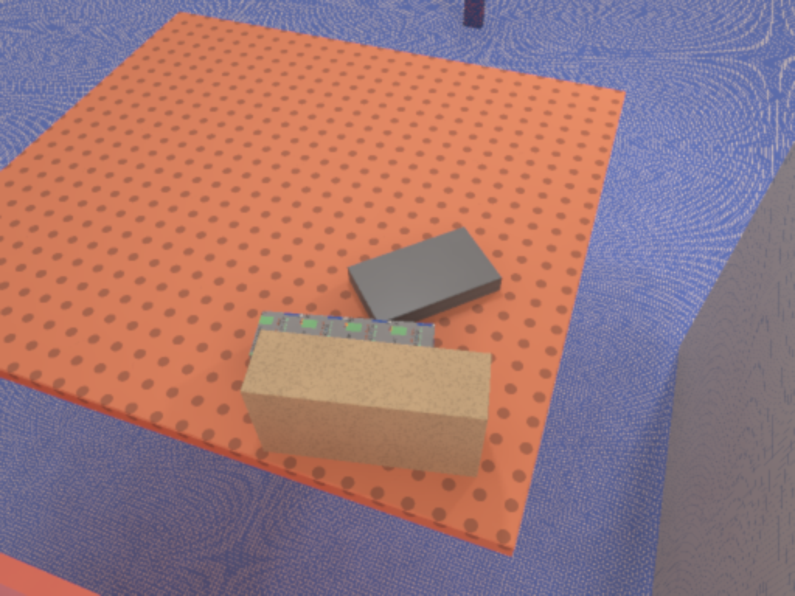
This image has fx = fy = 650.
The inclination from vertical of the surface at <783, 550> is 0 deg.
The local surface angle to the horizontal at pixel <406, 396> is 0 deg.
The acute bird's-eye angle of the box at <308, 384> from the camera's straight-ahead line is 81 deg.
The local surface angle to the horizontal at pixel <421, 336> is 0 deg.
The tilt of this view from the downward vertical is 39 deg.
